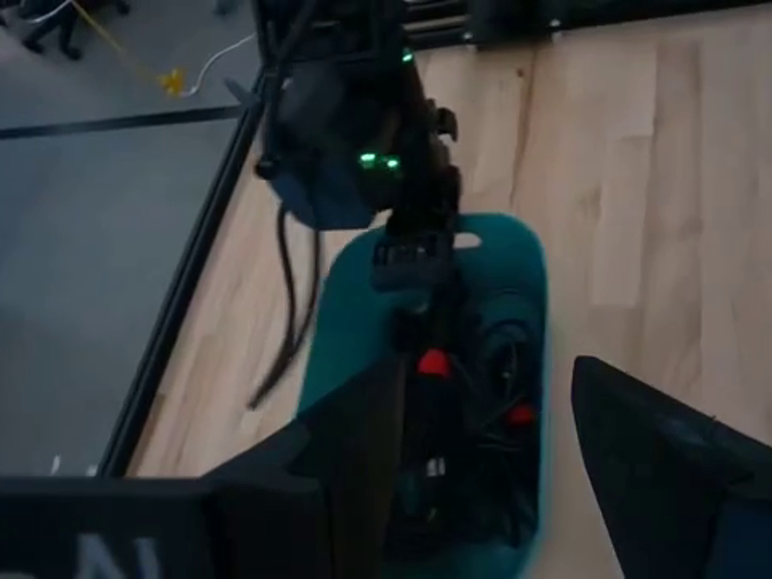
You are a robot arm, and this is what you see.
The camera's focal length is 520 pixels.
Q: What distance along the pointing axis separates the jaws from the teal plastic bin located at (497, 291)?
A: 30.8 cm
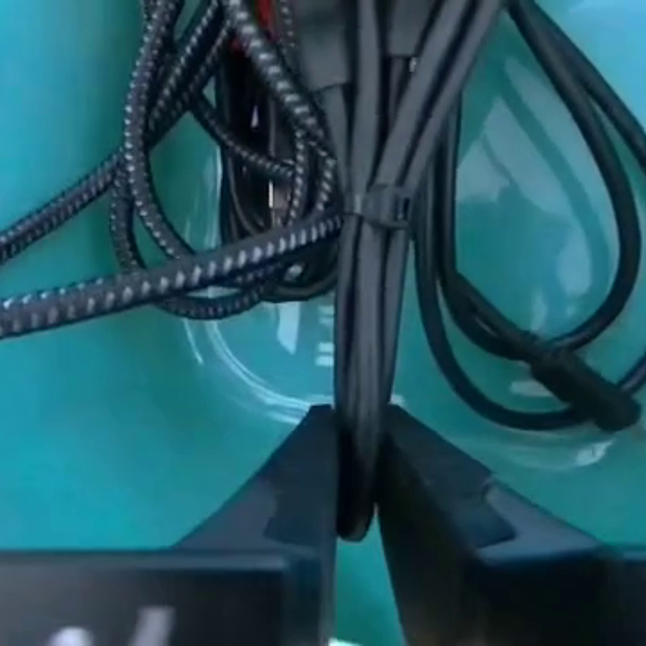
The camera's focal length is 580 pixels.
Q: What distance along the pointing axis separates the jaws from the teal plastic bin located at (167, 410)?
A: 4.3 cm
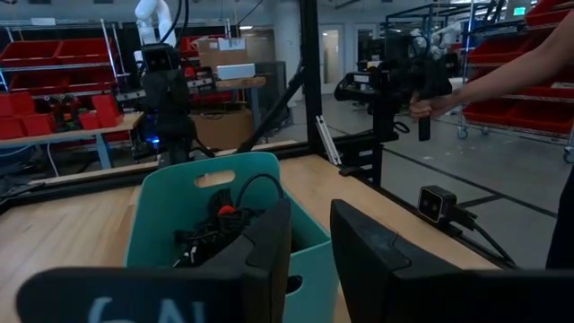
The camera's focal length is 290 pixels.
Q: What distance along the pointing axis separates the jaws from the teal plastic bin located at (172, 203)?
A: 28.2 cm
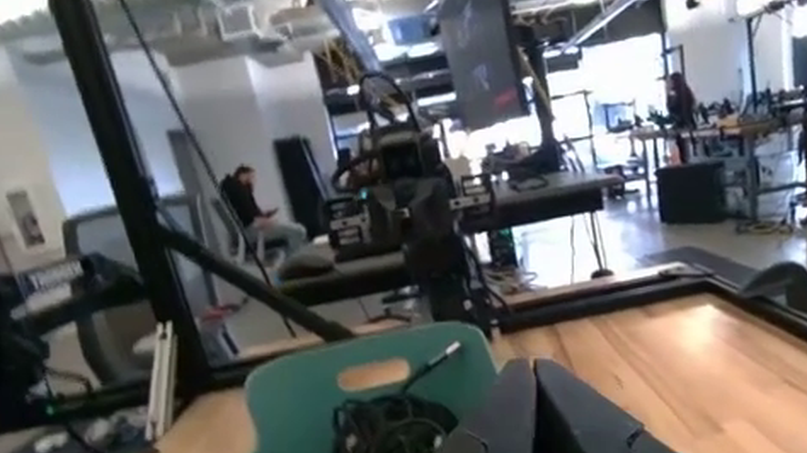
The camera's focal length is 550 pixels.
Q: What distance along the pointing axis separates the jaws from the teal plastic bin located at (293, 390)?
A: 25.7 cm
